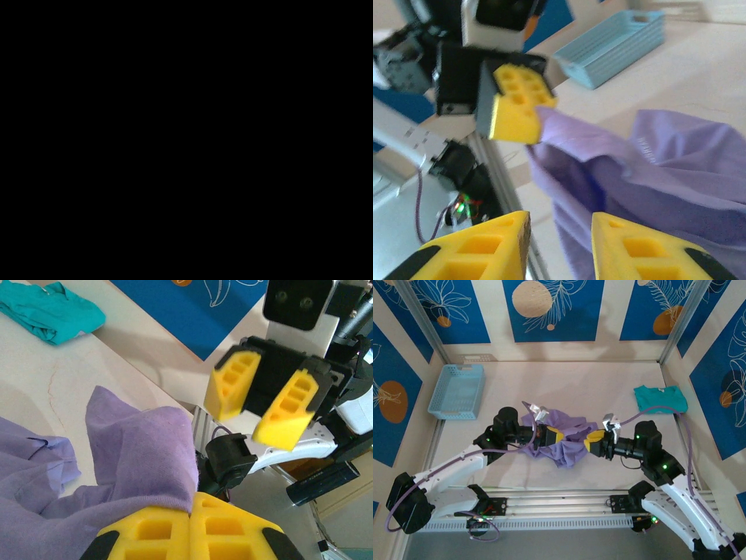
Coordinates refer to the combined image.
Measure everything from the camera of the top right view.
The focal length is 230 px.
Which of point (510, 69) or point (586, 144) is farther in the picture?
point (510, 69)

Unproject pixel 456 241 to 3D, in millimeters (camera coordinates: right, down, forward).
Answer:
(-30, 30, 66)

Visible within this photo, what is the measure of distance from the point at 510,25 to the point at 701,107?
0.42 meters

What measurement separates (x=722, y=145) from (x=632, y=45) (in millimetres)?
423

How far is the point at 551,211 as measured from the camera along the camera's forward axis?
1.409ft

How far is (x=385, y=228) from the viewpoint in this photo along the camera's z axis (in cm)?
62.3

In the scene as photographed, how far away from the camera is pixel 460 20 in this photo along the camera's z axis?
21.7cm

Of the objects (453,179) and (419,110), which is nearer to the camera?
(453,179)

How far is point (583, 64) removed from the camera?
0.79 metres

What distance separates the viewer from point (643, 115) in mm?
432

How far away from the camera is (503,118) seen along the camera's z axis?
0.496 feet

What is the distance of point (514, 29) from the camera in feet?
0.59

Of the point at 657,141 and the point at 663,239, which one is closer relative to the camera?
the point at 663,239

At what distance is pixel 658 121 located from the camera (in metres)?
0.40

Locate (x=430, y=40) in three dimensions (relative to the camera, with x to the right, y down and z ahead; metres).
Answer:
(-0.136, -0.105, 0.241)

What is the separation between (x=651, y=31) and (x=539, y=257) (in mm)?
631

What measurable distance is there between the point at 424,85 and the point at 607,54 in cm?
48.1
